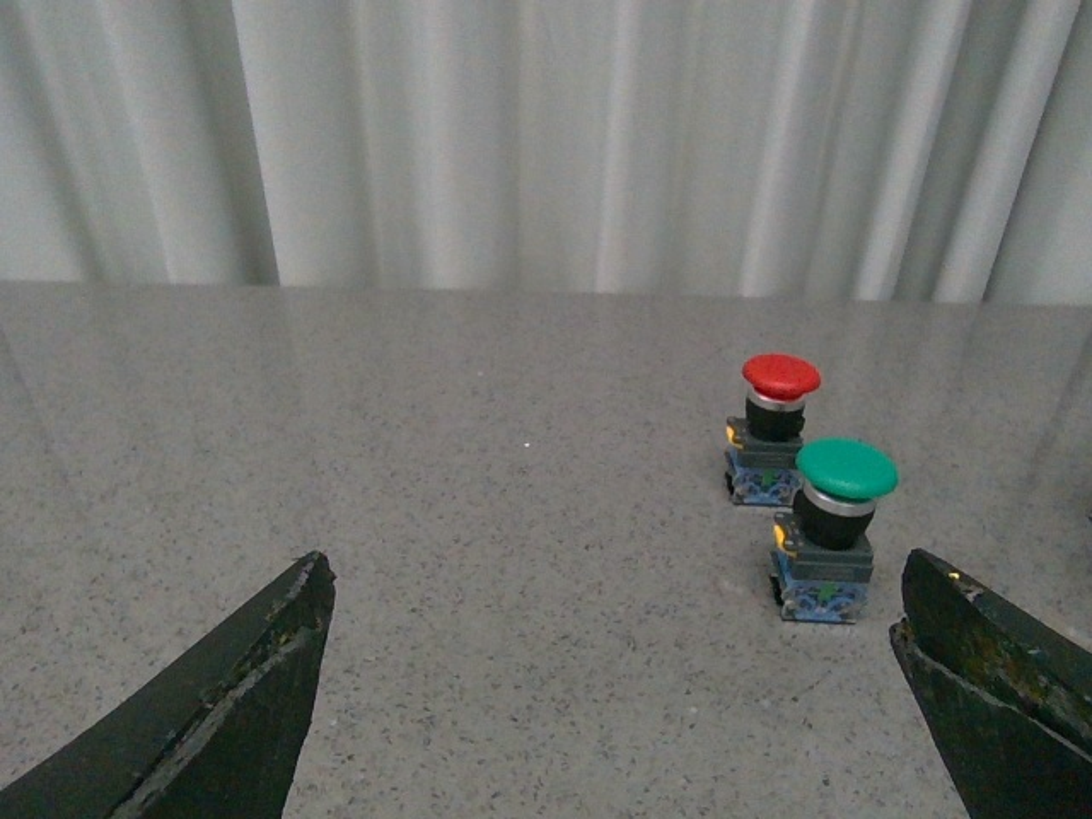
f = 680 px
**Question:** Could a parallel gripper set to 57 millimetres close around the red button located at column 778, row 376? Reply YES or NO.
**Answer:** YES

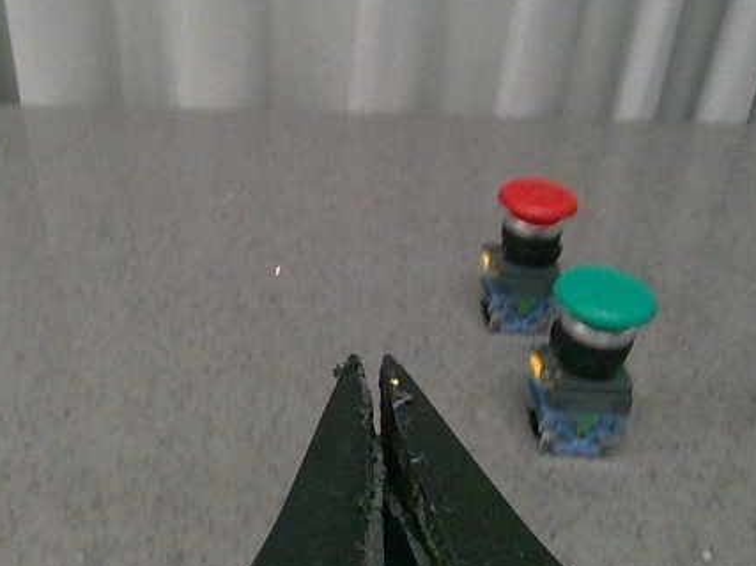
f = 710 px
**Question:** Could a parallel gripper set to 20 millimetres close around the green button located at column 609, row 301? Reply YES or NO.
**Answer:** NO

